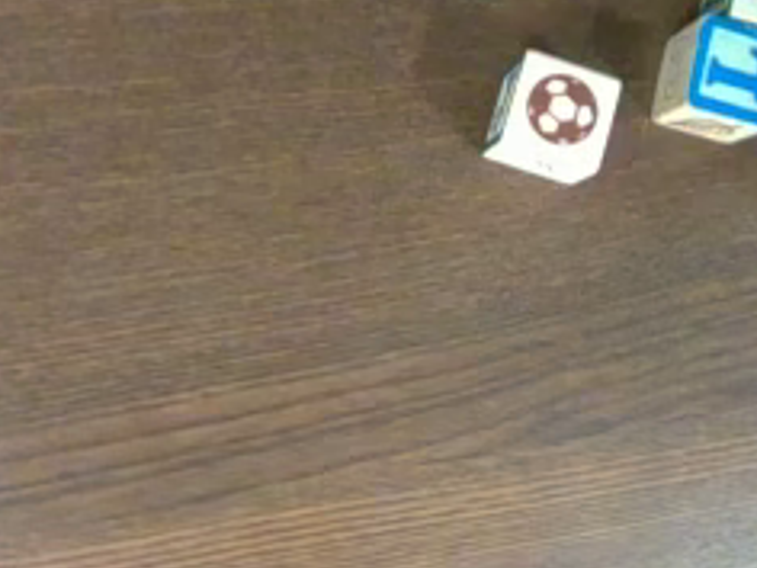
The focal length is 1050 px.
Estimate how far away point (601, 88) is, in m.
0.309
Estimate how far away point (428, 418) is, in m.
0.317
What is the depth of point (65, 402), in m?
0.298
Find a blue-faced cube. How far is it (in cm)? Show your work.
Pixel: (723, 72)
Edge pixels: (709, 135), (737, 23)
Size in the image = sqrt((737 - 709)^2 + (135 - 23)^2) = 115 px
Real size ≈ 3.5 cm
Depth = focal length * real size / size in the image = 1050 * 3.5 / 115 = 32.0 cm
